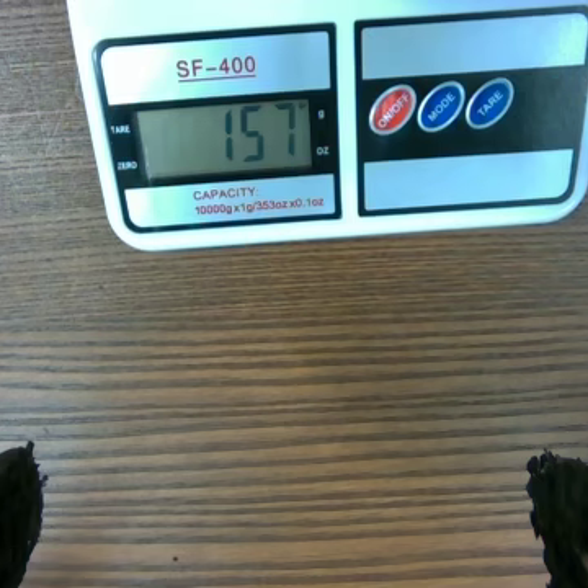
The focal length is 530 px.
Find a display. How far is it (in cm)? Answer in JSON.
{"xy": [229, 139], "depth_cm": 15.7}
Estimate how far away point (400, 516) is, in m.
0.22
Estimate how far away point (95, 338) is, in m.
0.19
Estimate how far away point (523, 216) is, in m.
0.17
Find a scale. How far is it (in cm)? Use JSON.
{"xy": [309, 120], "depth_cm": 15.6}
